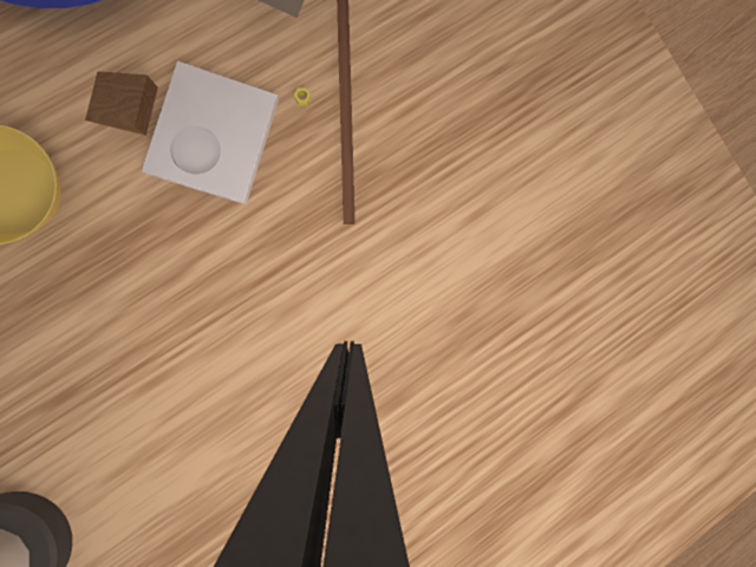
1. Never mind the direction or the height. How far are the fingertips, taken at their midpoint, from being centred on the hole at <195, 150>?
188mm.
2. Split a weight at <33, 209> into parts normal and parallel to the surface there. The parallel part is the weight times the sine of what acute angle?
0°.
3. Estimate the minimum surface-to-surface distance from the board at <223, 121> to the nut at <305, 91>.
14mm.
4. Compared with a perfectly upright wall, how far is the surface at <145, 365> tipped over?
90°.
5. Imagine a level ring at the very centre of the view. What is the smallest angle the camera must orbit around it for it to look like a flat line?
84°.
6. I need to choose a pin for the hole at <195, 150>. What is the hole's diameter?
42mm.
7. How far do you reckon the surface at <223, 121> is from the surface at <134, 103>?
70mm.
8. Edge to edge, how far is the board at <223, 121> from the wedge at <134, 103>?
10mm.
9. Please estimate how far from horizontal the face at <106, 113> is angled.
20°.
